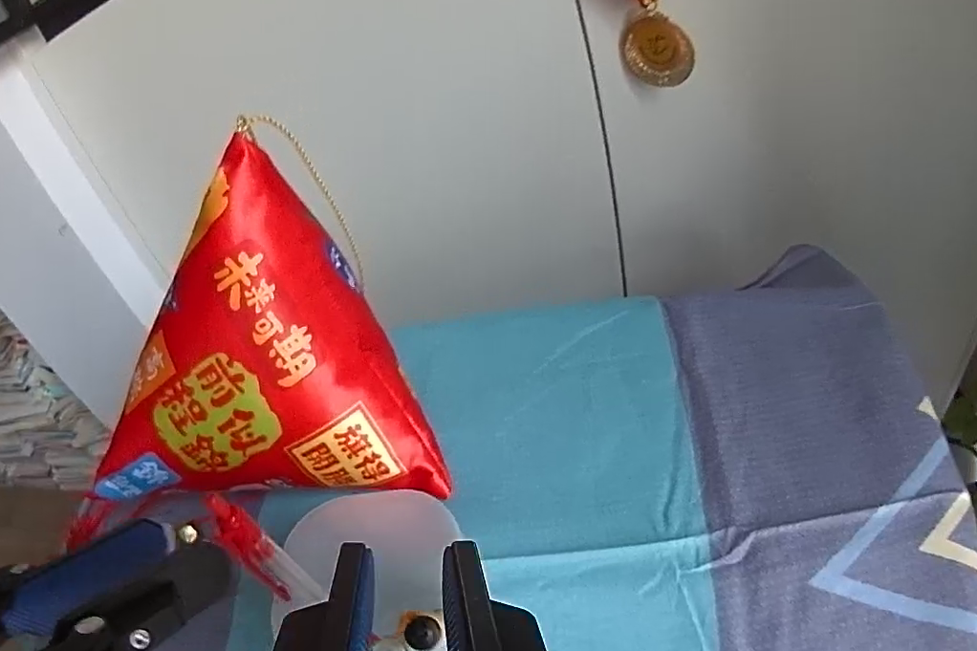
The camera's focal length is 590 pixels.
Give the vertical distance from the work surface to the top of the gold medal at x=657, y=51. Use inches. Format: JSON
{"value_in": 5.3}

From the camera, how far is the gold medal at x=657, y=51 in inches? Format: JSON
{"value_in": 15.0}

